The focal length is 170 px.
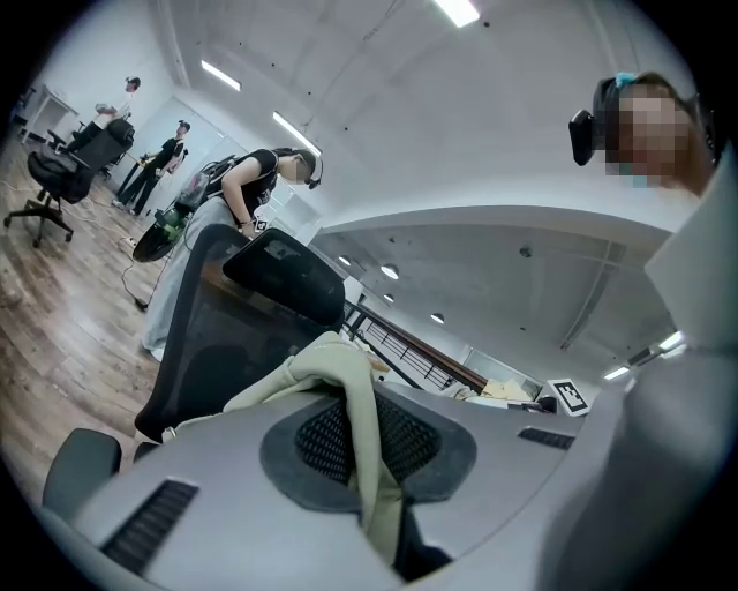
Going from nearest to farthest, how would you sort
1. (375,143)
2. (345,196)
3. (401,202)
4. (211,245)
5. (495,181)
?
(211,245) → (495,181) → (401,202) → (375,143) → (345,196)

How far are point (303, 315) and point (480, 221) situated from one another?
1.558 metres

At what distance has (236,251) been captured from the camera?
0.364m

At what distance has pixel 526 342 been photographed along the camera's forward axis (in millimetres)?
3891

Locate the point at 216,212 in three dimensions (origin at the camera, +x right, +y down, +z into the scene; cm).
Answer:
(-66.2, -36.2, 58.1)

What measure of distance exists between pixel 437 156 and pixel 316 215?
3.160 m

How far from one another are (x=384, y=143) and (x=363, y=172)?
1.016 metres

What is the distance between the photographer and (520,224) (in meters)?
1.011

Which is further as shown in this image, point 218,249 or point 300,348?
point 300,348

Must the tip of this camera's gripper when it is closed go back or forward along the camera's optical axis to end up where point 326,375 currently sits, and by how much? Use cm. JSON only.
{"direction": "back", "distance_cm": 2.2}

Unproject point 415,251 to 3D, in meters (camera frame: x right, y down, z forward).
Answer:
(1.274, -1.158, 4.382)

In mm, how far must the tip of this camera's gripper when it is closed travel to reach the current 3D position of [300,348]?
454

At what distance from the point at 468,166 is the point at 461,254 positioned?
2060 millimetres

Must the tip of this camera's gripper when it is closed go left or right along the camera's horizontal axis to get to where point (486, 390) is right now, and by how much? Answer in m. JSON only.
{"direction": "right", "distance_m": 0.497}

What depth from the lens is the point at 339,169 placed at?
3719mm

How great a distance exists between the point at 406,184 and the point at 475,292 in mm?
3216

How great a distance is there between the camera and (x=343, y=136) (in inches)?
115.25

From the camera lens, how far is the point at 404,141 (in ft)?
7.690

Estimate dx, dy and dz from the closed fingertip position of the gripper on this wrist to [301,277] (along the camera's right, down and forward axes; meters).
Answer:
(-0.185, -0.101, 0.344)

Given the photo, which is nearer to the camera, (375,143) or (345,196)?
(375,143)

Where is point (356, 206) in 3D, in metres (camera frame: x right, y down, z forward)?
(-0.211, -1.877, 3.417)

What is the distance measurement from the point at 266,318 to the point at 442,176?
241.6cm

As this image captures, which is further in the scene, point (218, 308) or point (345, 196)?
point (345, 196)

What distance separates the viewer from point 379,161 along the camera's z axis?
300.2 centimetres

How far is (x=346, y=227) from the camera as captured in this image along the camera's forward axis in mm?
3355

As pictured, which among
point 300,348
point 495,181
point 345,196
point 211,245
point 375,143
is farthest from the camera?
point 345,196

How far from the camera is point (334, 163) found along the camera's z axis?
363.3 centimetres
